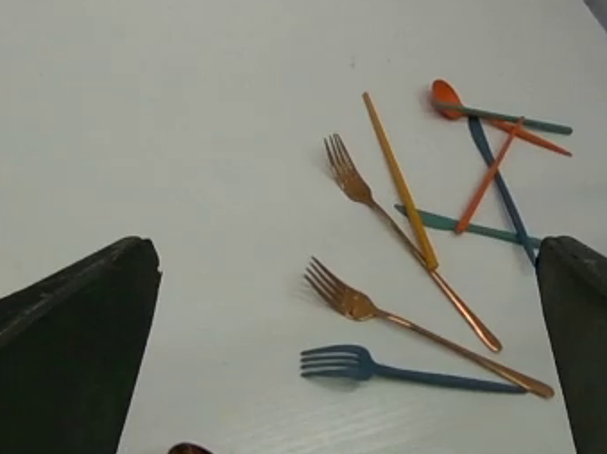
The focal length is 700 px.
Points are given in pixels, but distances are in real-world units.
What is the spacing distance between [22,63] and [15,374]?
46.2 cm

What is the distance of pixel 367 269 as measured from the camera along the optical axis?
522mm

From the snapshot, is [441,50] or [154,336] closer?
[154,336]

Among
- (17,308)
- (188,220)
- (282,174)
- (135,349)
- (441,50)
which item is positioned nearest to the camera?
(17,308)

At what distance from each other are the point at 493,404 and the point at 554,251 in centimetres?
39.0

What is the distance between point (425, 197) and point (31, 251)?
1.007 feet

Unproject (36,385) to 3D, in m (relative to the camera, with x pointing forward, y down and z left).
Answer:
(0.103, 0.022, 0.037)

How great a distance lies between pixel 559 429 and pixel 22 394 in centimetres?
48.1

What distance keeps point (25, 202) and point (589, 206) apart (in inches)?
19.79

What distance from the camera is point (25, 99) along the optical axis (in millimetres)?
492

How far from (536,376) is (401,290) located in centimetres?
12.2

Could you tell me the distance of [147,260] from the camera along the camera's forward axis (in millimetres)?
150

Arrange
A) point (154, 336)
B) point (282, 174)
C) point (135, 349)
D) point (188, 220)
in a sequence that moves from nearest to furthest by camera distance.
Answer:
point (135, 349)
point (154, 336)
point (188, 220)
point (282, 174)

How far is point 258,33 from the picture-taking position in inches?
24.55

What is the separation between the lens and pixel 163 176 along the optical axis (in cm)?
49.9

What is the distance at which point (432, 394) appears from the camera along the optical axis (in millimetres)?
483

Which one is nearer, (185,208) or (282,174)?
(185,208)

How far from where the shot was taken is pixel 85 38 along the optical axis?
1.783 ft

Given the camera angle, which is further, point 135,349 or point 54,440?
point 135,349

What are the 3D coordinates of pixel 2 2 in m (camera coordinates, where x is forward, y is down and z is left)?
(0.532, -0.168, 0.224)

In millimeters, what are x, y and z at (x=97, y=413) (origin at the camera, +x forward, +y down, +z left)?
(125, 31, 34)

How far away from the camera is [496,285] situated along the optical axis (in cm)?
56.1

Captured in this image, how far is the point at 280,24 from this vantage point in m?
0.643
